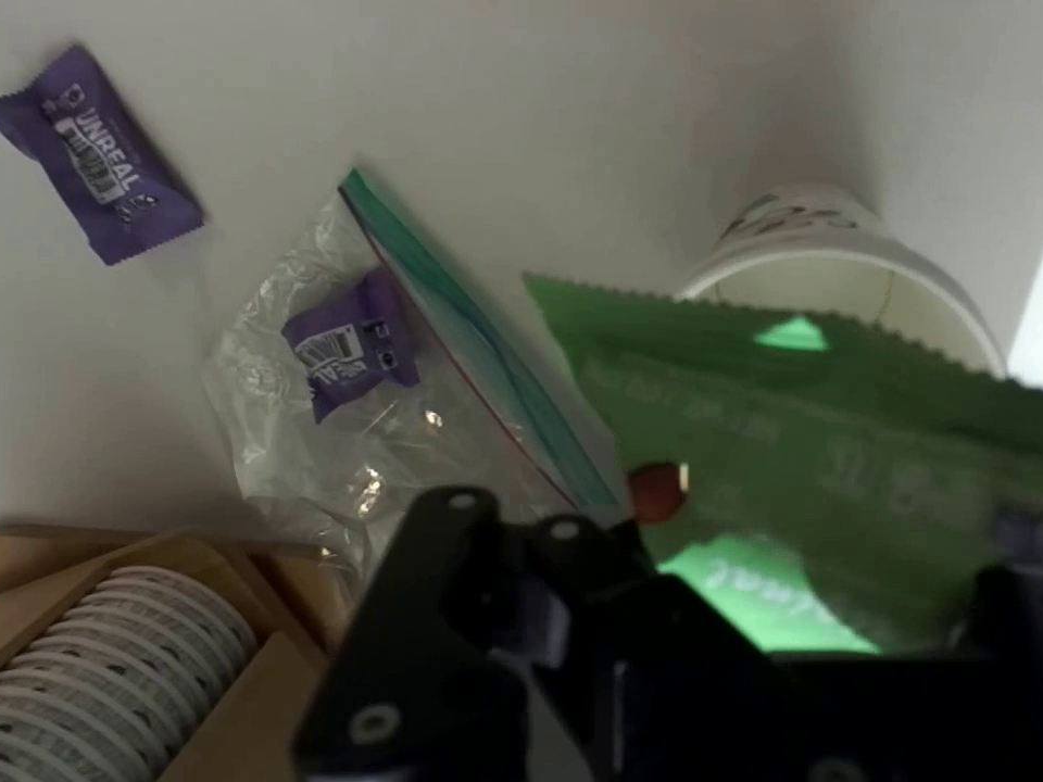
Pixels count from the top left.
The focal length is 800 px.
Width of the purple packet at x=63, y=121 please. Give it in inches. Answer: 1.5 in
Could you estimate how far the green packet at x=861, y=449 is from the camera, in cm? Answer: 13.0 cm
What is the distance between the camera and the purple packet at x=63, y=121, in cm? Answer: 30.1 cm
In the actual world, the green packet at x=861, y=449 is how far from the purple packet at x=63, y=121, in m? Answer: 0.326 m
